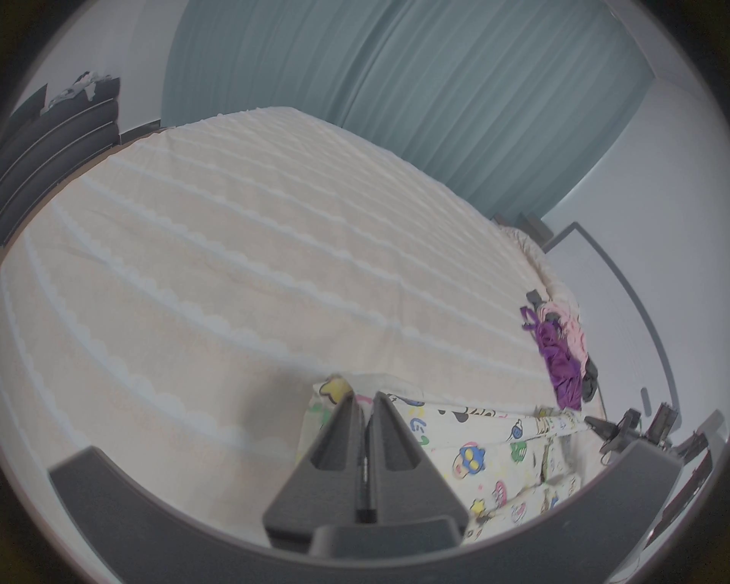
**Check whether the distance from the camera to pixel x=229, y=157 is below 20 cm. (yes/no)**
No.

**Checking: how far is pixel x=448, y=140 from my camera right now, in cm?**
100.5 cm.

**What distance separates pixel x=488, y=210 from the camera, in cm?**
131.7 cm.

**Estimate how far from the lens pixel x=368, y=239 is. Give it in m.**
0.321 m.

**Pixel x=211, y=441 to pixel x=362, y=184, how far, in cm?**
52.3 cm.

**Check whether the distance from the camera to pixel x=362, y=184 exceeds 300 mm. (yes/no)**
Yes.

